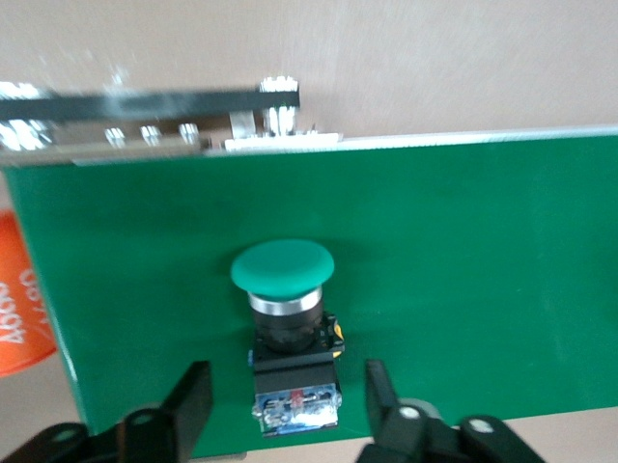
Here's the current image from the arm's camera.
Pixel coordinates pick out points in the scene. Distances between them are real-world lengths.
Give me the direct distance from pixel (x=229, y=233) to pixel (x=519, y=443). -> approximately 120 millimeters
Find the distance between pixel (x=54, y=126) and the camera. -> approximately 140 millimeters
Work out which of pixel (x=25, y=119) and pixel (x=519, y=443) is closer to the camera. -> pixel (x=519, y=443)
